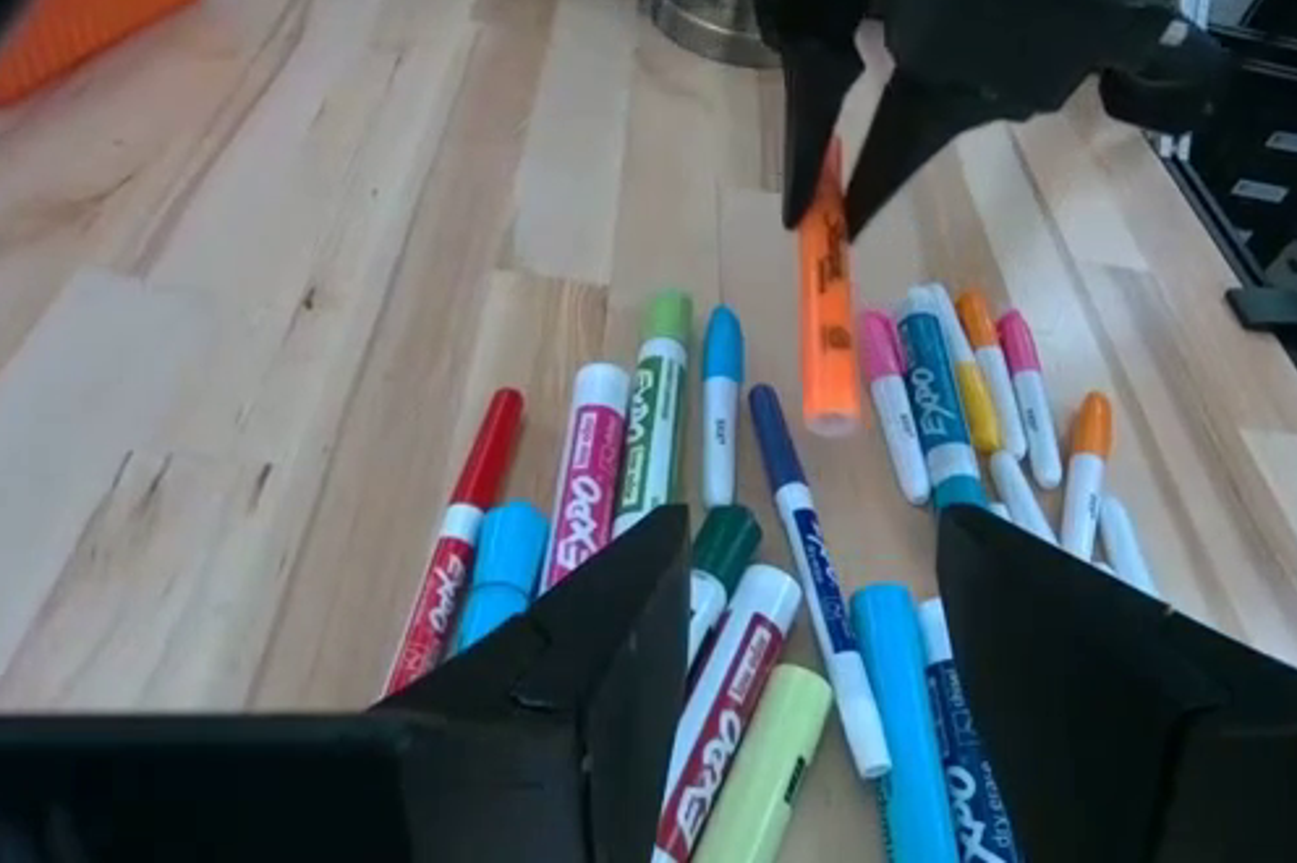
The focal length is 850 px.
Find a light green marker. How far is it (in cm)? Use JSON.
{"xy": [662, 364], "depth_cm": 28.3}
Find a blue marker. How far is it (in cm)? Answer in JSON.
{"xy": [853, 694], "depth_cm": 22.2}
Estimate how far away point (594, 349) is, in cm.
30.6
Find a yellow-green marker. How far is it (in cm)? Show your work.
Position in the image: (777, 749)
Edge pixels: (737, 760), (799, 786)
Size in the image = sqrt((799 - 737)^2 + (786 - 760)^2) = 67 px
Actual size ≈ 1.6 cm
Distance from the camera = focal length * actual size / size in the image = 850 * 1.6 / 67 = 20.3 cm
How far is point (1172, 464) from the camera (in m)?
0.331
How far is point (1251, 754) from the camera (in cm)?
5.2
